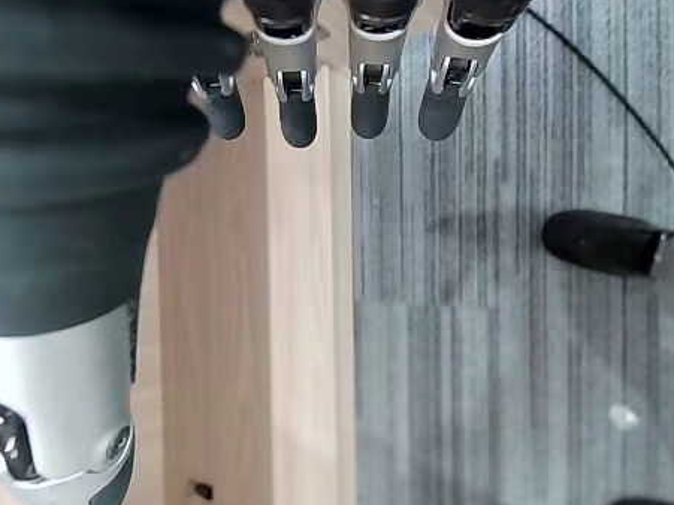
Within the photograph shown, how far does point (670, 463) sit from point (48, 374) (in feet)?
2.289

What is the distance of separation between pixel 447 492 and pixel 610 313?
0.319 meters

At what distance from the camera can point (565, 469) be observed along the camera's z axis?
0.626 metres

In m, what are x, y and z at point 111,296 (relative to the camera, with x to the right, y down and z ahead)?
(-0.029, 0.006, 0.058)

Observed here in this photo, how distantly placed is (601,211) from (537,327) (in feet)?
0.515

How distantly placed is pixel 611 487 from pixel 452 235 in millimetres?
343

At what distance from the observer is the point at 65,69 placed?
0.042 metres

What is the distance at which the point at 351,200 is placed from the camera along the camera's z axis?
71.8 cm

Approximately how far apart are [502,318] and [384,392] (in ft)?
0.655

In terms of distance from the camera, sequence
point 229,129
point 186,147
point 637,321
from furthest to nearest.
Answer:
point 637,321, point 229,129, point 186,147

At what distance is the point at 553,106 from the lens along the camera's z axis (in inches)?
23.83

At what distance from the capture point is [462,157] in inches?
25.65

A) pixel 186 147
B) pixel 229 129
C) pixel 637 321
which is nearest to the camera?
pixel 186 147

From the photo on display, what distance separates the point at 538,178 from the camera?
61.7 centimetres

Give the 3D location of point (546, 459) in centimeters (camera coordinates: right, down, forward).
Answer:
(25.4, 25.4, 63.5)

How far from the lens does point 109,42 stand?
44 mm

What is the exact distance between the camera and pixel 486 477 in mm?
666

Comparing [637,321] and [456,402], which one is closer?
[637,321]

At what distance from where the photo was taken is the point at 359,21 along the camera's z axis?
4.78 inches

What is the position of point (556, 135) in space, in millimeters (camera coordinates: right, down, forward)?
(262, -142, 606)

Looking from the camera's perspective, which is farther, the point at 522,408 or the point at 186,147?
the point at 522,408

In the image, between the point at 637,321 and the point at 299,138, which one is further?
the point at 637,321

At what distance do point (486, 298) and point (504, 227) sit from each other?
0.094 meters
